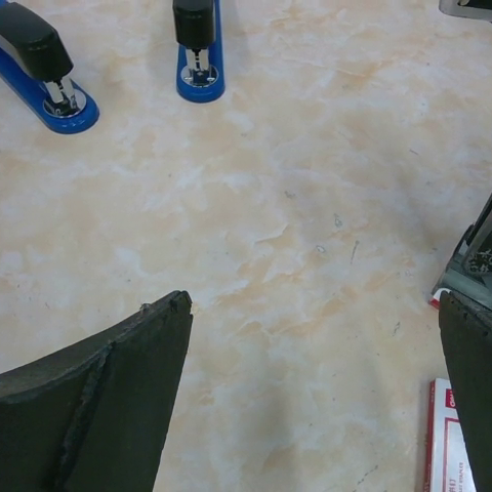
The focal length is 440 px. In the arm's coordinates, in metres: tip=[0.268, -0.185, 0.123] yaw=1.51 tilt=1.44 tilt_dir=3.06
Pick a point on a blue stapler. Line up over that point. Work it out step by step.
Blue stapler: pixel (11, 36)
Spot straight below the gripper: (290, 390)
Gap right in the image ≈ -0.181 m
Gap up in the image ≈ 0.189 m
Image right, in the arm's axes = (cos(yaw), sin(yaw)) = (cos(1.51), sin(1.51)) = (0.061, 0.998)
Image up, in the arm's axes = (-sin(yaw), cos(yaw)) = (-0.998, 0.061)
Move = gap right × image right + gap up × image up = -0.181 × (0.061, 0.998) + 0.189 × (-0.998, 0.061) = (-0.200, -0.169) m
New position = tip + move = (0.268, -0.185) + (-0.200, -0.169) = (0.068, -0.354) m
Distance to move = √((-0.200)² + (-0.169)²) = 0.262 m
Lined up before the move (within 0.02 m)? 0.262 ≥ 0.02, so no
